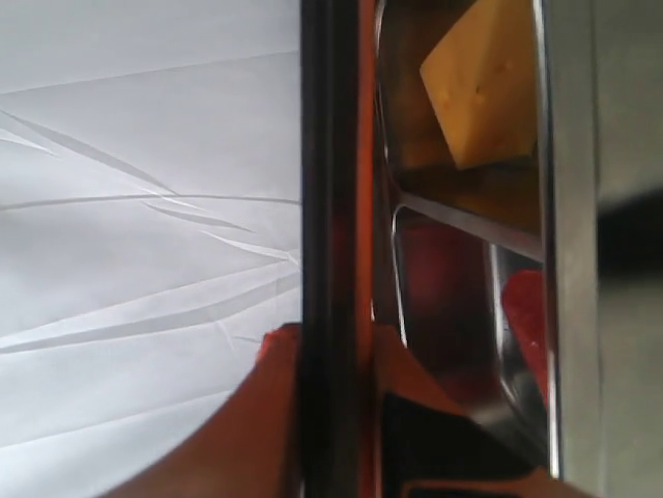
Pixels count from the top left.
- Could you estimate how far the point at [188, 301] is from the camera? Report lengths in inches.
= 25.8
- From where this photo was taken, how far away is the point at [594, 20]? Report lengths in inches.
= 3.8
- how far away is the point at [263, 131] from the camera in this shot
Report lengths in inches.
= 24.9
- which one closer to camera, the point at [104, 403] or the point at [184, 477]?
= point at [184, 477]
